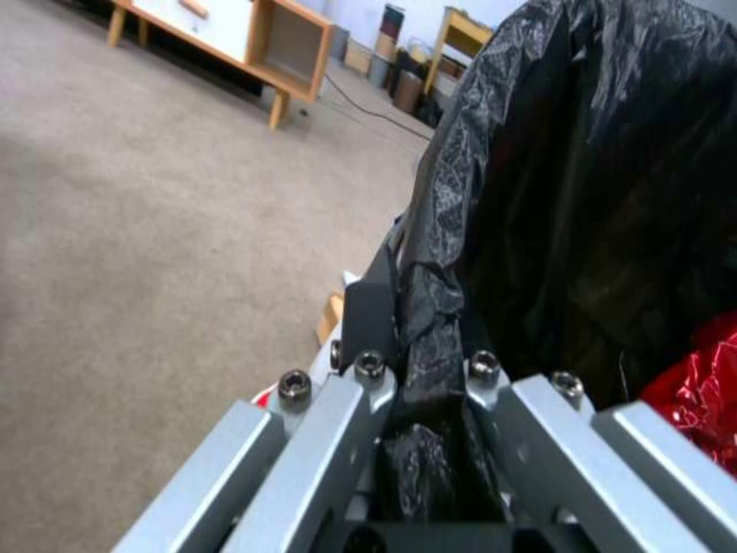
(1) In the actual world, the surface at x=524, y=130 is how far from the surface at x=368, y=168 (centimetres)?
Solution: 172.1 centimetres
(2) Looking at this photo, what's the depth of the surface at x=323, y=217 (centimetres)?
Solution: 125.1 centimetres
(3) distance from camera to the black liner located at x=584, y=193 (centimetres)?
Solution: 18.3 centimetres
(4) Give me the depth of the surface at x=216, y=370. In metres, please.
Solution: 0.657 metres
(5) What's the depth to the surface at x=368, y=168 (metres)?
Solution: 1.842 metres
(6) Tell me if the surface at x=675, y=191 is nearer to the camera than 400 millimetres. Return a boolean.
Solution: true
